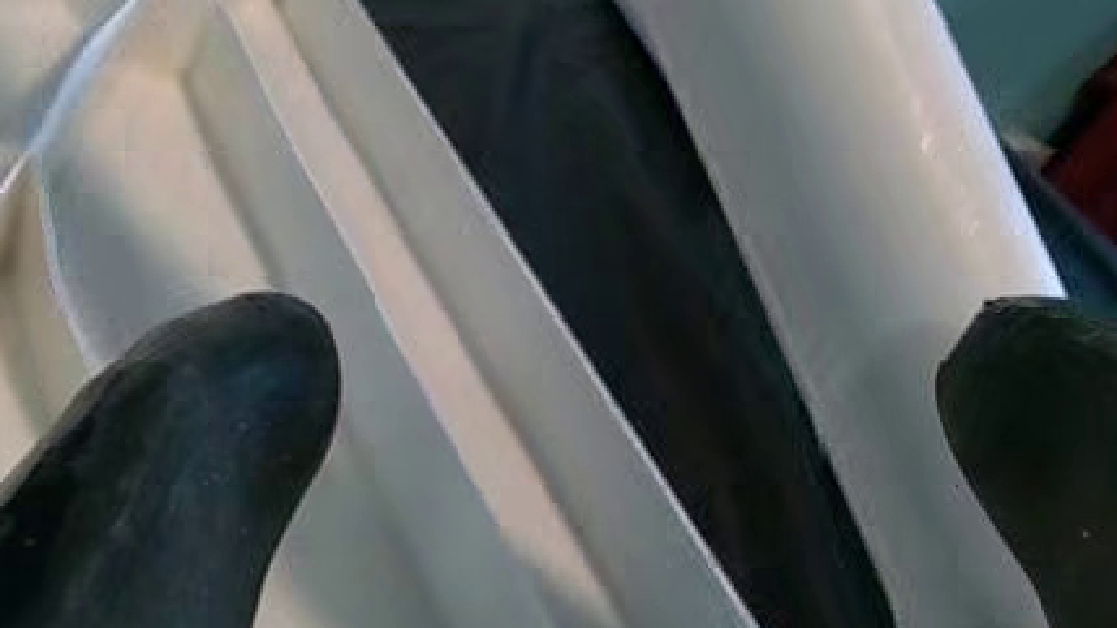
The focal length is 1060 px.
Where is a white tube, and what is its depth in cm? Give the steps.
Pixel: (805, 48)
Edge pixels: (729, 217), (986, 117)
Size in the image = sqrt((986 - 729)**2 + (217 - 117)**2) = 276 px
Actual size ~ 3.3 cm
Depth = focal length * actual size / size in the image = 1060 * 3.3 / 276 = 12.7 cm
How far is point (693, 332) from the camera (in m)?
0.357
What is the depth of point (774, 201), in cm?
12.6
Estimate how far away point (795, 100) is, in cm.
12.2
